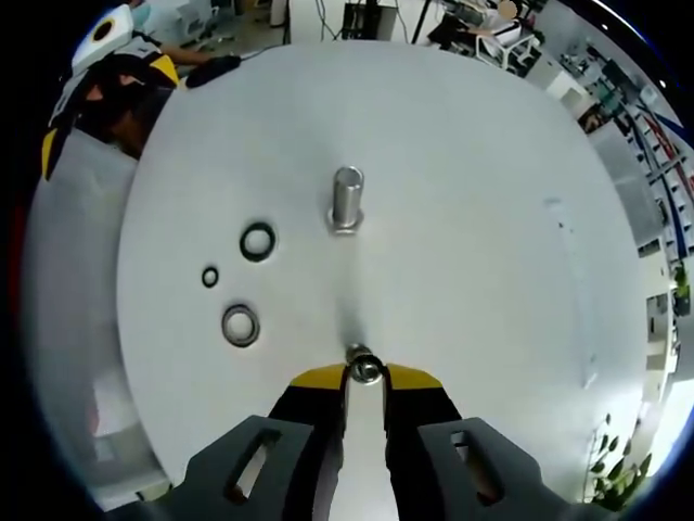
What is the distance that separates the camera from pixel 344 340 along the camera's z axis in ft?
0.562

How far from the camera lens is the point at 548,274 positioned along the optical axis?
0.686 feet

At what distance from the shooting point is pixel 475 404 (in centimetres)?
16.5

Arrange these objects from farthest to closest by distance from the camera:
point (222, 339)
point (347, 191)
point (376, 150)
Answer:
point (376, 150), point (222, 339), point (347, 191)

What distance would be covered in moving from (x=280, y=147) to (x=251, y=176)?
1.79 inches

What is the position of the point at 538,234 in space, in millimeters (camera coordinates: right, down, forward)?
(227, -38, 221)

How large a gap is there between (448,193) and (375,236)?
0.094 m

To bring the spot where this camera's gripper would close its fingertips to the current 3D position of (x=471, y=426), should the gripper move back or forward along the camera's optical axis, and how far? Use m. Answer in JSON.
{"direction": "back", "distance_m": 0.069}

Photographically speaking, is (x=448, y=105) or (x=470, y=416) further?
(x=448, y=105)

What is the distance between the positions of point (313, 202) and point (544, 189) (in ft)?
1.079

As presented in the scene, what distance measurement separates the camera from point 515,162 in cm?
24.9

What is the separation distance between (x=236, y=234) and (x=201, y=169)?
10.5 cm

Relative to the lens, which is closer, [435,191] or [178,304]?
[178,304]

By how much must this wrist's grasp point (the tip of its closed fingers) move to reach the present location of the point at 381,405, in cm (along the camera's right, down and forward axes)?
(1.6, 5.0, 3.5)

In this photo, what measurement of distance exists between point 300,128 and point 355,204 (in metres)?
0.144

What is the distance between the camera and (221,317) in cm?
16.5

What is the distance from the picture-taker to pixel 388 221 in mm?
200

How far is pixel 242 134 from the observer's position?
0.213 meters

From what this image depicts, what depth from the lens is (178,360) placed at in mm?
149

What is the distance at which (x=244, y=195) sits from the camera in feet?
0.635

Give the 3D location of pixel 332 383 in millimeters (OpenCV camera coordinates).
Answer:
(-10, 47, 84)

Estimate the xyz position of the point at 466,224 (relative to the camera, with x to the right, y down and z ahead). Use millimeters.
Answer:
(110, -41, 209)

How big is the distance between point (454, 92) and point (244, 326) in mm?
436

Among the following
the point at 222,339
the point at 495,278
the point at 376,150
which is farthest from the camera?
the point at 376,150

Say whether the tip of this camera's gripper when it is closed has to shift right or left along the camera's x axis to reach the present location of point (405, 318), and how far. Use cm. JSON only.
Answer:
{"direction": "right", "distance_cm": 3.5}

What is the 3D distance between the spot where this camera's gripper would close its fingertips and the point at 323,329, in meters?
0.056

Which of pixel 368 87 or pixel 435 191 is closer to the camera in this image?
pixel 435 191
